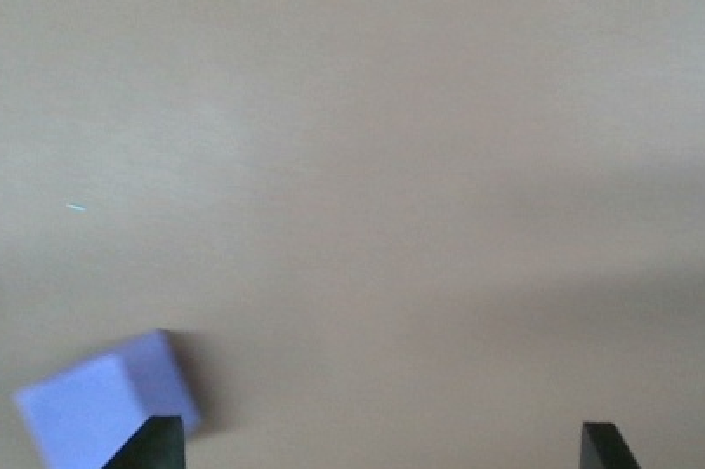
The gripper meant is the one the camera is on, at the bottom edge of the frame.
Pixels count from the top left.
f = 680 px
I want to know the distance between the gripper fingertips and the bluish-purple block located at x=82, y=412. Use cm.
=> approx. 26.5 cm
